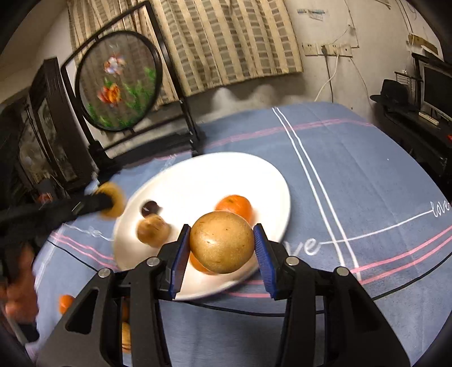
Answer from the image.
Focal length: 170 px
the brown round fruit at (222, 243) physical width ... 4 cm
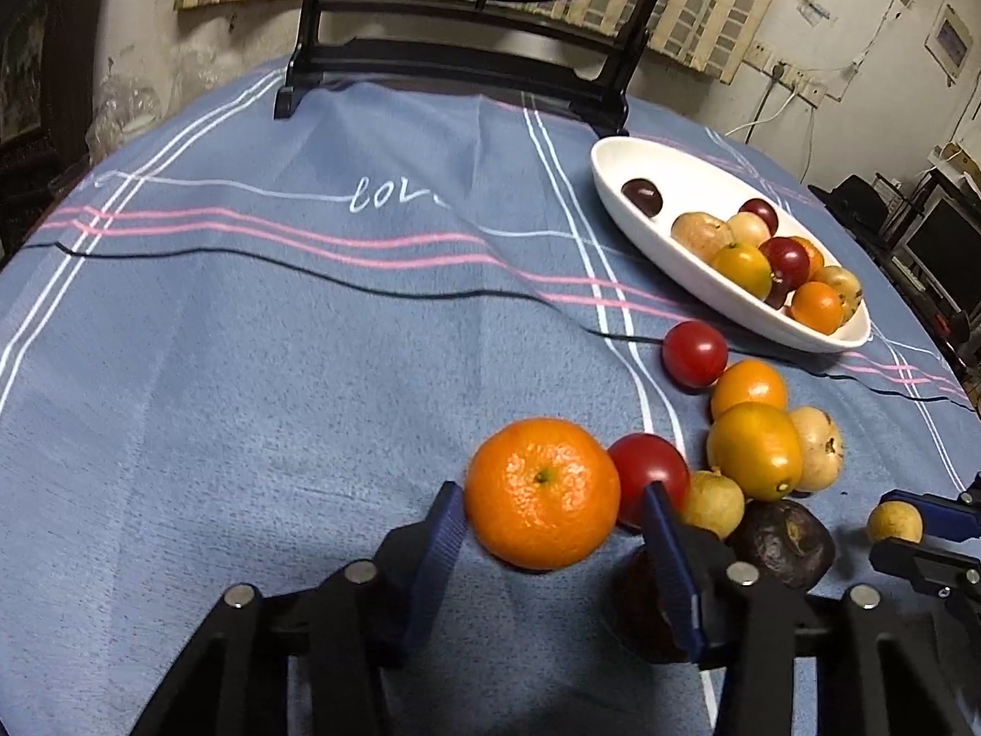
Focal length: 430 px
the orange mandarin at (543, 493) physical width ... 4 cm
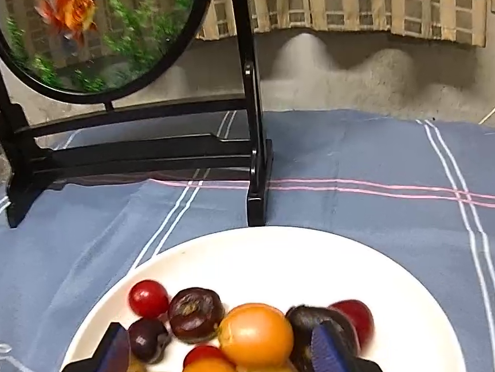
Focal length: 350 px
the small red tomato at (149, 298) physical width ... 3 cm
